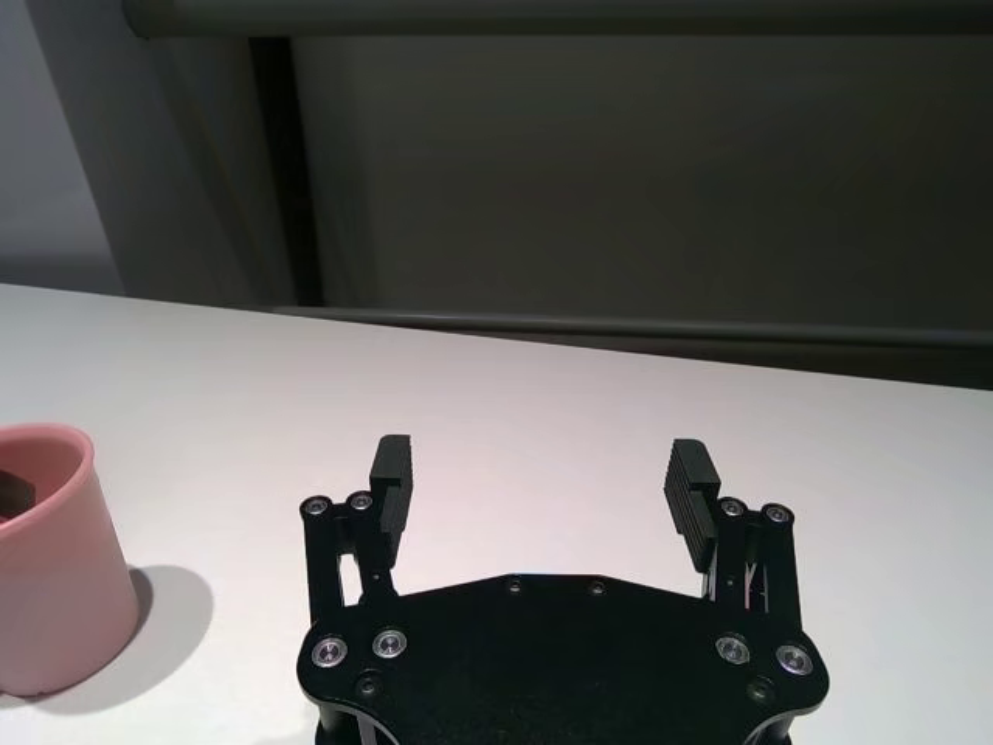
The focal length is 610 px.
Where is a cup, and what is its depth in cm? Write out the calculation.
Position in the image: (67, 590)
Opposite edges: (69, 427), (69, 685)
Apparent size = 685 - 427 = 258 px
True size ≈ 9.8 cm
Depth = focal length * true size / apparent size = 610 * 9.8 / 258 = 23.2 cm
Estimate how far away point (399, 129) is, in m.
0.855
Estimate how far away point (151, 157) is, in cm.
65.3
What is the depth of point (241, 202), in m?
0.847
